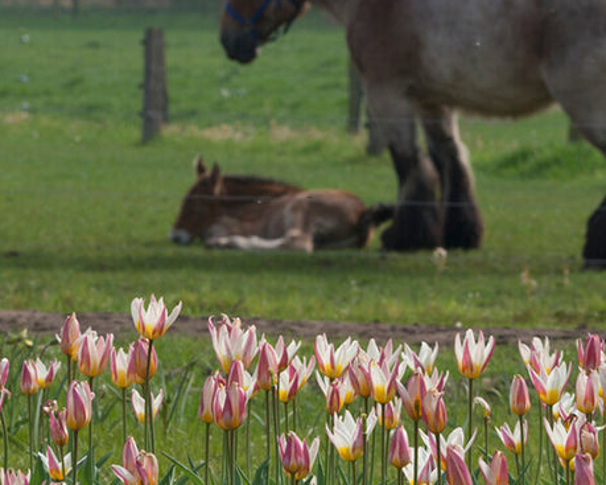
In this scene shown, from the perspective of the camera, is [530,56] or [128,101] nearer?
[530,56]

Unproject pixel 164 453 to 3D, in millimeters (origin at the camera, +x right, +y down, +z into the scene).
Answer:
(-438, 668, 10784)

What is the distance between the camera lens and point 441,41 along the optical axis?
91.8 ft

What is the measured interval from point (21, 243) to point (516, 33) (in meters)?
4.89

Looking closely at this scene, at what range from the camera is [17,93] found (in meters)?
69.8

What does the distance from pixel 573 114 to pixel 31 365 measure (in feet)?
59.2

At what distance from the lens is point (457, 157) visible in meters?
29.2

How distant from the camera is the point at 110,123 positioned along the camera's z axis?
5651 centimetres

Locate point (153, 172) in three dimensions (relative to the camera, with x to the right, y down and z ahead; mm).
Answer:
(-1843, -865, 42210)

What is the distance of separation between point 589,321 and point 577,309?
0.61 metres

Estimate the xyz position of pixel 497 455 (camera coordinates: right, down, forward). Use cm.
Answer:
(38, 42, 675)

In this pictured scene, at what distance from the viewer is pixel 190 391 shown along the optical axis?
1618cm

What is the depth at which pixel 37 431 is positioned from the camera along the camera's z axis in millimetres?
10734

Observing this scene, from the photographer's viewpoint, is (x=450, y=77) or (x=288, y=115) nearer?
(x=450, y=77)

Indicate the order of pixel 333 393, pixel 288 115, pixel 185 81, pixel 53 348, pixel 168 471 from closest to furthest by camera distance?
pixel 333 393 → pixel 168 471 → pixel 53 348 → pixel 288 115 → pixel 185 81

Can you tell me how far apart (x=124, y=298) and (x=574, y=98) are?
5.49 meters

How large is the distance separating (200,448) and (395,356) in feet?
17.4

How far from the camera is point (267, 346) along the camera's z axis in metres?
8.40

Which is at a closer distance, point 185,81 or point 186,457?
point 186,457

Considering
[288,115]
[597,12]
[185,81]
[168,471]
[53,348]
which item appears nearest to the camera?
[168,471]

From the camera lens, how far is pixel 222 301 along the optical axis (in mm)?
22210

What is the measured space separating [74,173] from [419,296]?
1800 cm

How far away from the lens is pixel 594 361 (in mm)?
9110
